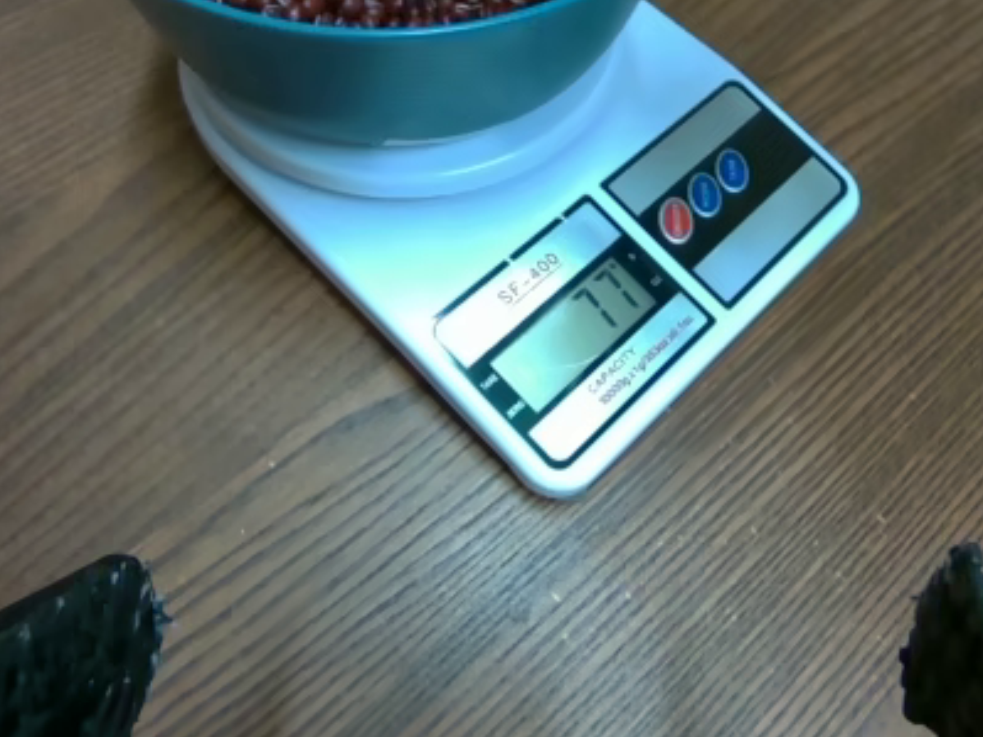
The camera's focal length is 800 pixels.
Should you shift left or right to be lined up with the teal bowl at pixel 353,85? left
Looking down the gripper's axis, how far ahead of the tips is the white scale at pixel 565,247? 15.5 centimeters
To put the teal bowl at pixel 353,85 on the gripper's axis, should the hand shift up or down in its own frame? up
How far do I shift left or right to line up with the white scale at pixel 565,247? right: 0.5 centimeters
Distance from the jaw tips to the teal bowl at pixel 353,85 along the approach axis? 11.7 centimeters
